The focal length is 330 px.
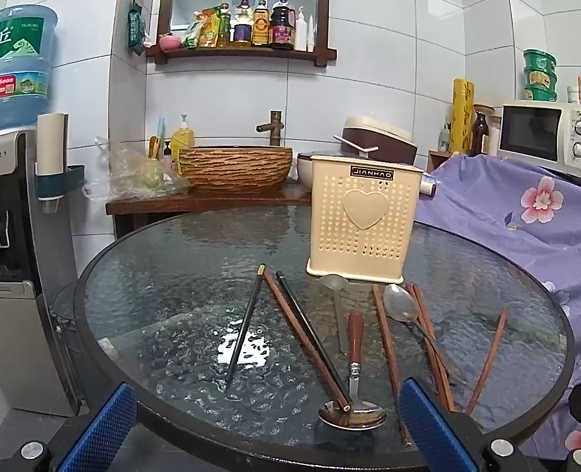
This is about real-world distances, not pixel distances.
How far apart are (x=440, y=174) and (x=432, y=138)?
307 mm

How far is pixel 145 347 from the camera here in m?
0.263

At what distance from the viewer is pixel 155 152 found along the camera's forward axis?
121.2cm

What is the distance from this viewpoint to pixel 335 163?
38.9cm

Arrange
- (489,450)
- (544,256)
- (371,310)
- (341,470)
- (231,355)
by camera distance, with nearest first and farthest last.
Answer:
1. (489,450)
2. (341,470)
3. (231,355)
4. (371,310)
5. (544,256)

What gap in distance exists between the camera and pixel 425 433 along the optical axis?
7.9cm

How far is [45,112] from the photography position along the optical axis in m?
0.759

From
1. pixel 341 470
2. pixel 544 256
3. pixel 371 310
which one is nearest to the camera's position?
pixel 341 470

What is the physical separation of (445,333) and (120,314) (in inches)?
13.89

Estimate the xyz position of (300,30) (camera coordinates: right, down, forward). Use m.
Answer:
(0.055, -0.841, 1.150)

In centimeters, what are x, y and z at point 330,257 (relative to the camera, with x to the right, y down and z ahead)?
(5.3, 2.7, 43.0)

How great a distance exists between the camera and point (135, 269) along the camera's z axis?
0.428 meters

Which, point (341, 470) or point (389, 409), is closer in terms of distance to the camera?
point (341, 470)

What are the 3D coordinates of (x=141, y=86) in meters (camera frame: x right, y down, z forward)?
(-0.581, -0.630, 1.140)

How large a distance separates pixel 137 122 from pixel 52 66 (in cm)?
43.7

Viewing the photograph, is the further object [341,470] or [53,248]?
[53,248]

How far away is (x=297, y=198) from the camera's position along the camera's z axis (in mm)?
987

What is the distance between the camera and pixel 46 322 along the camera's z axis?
0.737 metres

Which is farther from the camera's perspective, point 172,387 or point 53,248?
point 53,248

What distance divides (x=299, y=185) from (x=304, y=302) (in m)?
0.895

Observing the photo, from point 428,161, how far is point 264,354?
57.28 inches

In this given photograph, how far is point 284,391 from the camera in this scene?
22.6 centimetres

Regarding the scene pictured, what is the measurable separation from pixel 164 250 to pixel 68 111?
0.730 m
